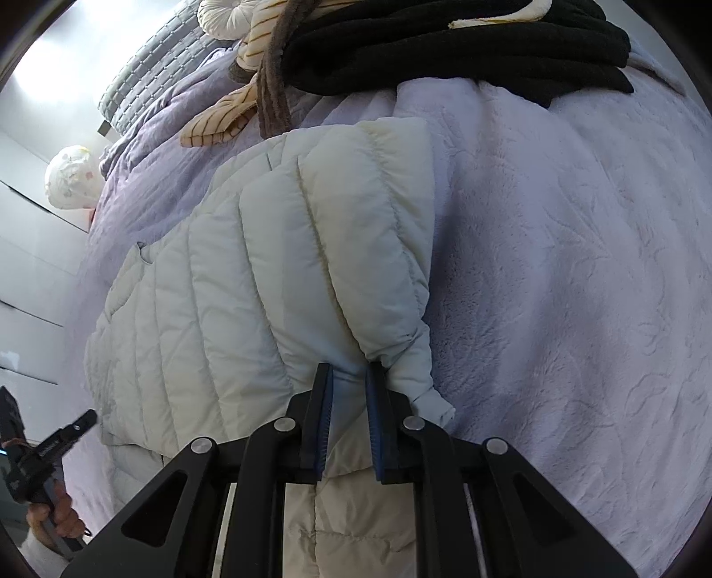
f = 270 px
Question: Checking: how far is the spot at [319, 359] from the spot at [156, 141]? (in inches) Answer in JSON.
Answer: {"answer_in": 38.3}

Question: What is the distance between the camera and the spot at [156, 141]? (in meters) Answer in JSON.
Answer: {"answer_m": 0.610}

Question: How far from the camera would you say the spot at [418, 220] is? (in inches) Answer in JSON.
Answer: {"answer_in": 4.1}

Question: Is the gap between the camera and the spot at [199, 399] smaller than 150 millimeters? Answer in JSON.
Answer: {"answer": true}

